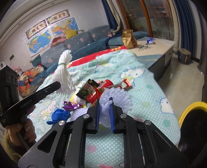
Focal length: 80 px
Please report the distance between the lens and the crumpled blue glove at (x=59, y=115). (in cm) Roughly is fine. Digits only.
21
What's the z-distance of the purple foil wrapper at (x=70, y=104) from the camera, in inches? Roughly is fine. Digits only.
9
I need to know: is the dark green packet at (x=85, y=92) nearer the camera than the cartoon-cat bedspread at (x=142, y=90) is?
no
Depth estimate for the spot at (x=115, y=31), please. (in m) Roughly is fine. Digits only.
2.17
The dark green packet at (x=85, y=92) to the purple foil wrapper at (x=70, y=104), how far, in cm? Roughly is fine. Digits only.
6
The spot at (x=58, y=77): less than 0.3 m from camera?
yes
